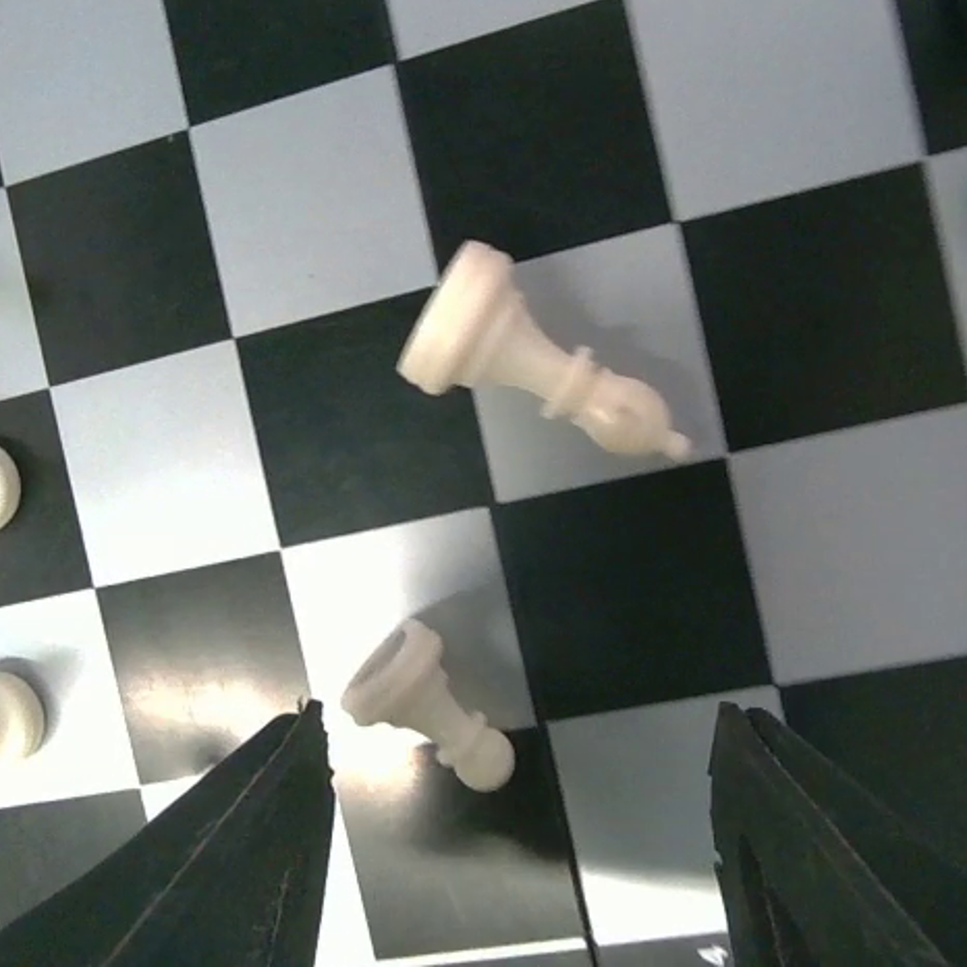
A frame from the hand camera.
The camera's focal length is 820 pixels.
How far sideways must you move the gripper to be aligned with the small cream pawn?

Left: 1.2 cm.

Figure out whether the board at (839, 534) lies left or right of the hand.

Right.

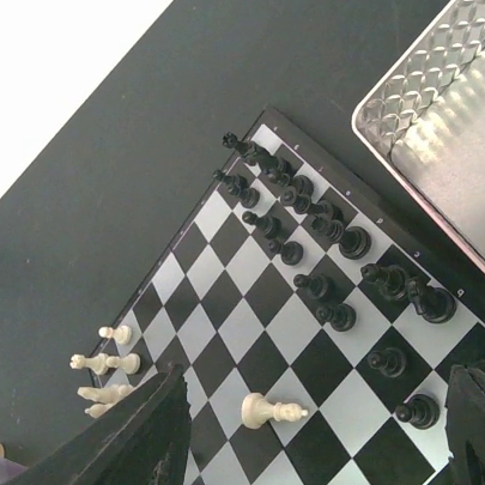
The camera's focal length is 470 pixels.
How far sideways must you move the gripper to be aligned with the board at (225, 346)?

Left: 5.8 cm.

